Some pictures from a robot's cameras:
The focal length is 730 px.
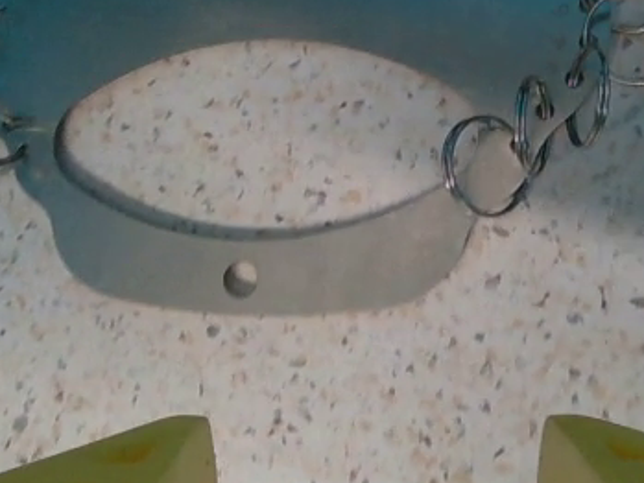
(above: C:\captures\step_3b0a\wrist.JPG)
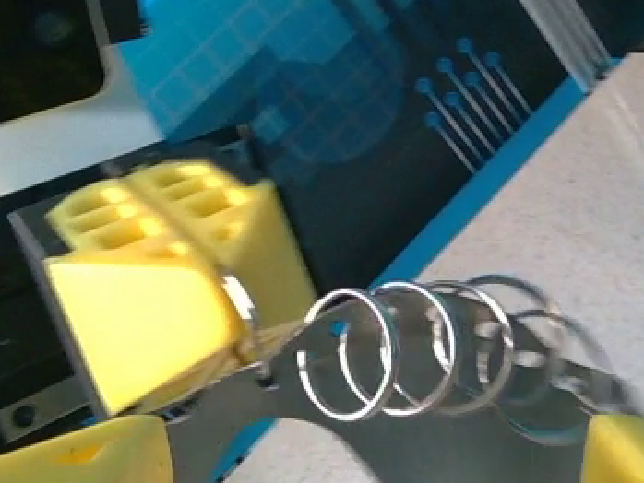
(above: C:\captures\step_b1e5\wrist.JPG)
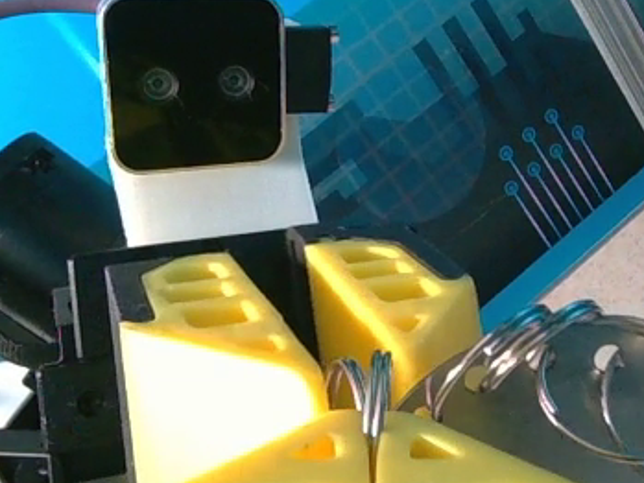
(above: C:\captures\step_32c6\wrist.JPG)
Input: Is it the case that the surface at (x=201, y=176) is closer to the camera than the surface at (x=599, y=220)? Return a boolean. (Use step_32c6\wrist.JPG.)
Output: True
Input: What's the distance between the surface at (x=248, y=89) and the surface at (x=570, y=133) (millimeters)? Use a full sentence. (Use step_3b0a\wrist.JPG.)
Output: The estimated distance from the surface at (x=570, y=133) to the surface at (x=248, y=89) is 83 millimetres.
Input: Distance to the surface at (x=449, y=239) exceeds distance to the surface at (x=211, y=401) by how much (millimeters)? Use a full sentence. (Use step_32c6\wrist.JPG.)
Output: Along the optical axis, the surface at (x=449, y=239) lies beyond the surface at (x=211, y=401) by 743 millimetres.
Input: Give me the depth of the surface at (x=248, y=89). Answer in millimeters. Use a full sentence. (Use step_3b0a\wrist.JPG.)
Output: The photo places the surface at (x=248, y=89) at a depth of 188 millimetres.
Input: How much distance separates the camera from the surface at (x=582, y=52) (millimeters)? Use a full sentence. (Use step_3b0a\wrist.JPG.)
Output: The camera depth at the surface at (x=582, y=52) is 160 millimetres.
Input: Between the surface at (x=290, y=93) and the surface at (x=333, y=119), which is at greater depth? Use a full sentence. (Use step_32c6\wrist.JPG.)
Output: For the surface at (x=290, y=93) versus the surface at (x=333, y=119), the deeper object is the surface at (x=333, y=119).
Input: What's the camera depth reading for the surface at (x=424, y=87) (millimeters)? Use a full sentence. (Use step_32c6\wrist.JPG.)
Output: The surface at (x=424, y=87) sits 805 millimetres from the camera.
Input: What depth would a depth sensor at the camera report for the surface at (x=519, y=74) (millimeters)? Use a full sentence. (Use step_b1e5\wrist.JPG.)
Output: From where the picture was taken, the surface at (x=519, y=74) is about 902 millimetres away.
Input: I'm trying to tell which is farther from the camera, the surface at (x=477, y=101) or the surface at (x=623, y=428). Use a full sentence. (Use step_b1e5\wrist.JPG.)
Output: Of the surface at (x=477, y=101) and the surface at (x=623, y=428), the one farther from the camera is the surface at (x=477, y=101).
